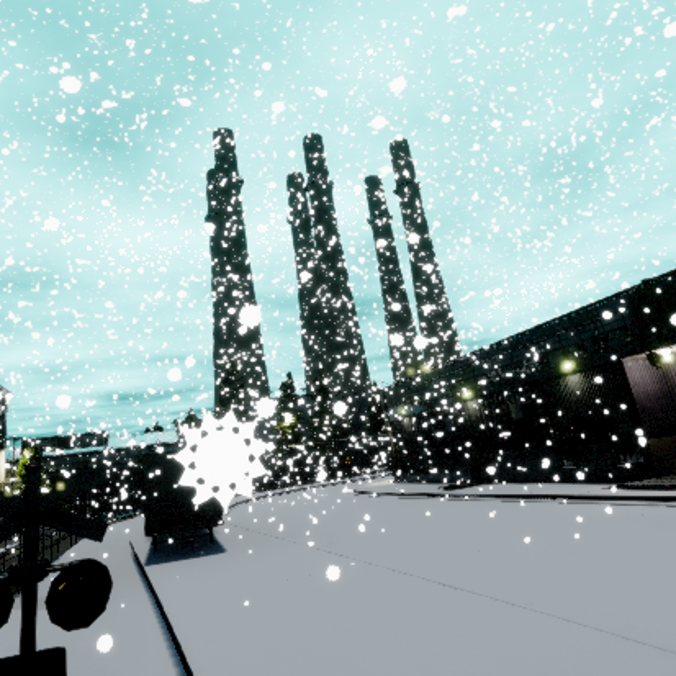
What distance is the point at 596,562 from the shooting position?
488 inches

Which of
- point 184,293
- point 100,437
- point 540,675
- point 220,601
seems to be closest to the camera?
point 540,675

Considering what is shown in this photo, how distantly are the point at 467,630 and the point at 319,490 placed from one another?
4940 cm

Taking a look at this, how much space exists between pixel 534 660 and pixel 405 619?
2560 millimetres

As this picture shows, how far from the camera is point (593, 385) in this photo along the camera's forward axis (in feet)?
84.6

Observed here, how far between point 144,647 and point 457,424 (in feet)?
93.9

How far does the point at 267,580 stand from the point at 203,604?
6.79ft

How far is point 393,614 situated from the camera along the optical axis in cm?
926

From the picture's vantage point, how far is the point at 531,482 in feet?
99.7

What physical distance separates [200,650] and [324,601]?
111 inches

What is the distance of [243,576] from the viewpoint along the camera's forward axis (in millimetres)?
13952

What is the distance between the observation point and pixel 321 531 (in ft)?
76.6

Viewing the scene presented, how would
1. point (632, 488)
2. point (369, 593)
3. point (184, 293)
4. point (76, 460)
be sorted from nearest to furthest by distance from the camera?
1. point (184, 293)
2. point (369, 593)
3. point (632, 488)
4. point (76, 460)

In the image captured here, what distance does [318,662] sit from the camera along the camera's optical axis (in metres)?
7.50

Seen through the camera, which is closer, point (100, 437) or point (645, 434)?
point (645, 434)

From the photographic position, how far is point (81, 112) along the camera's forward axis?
1076 centimetres

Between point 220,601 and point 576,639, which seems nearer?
point 576,639

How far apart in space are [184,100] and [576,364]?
26.5 m

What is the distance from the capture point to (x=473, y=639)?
774 centimetres

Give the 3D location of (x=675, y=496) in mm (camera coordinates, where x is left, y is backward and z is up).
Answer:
(-11139, -18952, -5184)

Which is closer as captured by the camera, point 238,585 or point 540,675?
point 540,675

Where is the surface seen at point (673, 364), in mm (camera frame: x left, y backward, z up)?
(-14480, -24203, -1008)

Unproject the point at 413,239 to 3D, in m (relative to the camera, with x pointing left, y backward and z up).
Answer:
(-1.17, -8.37, 1.60)
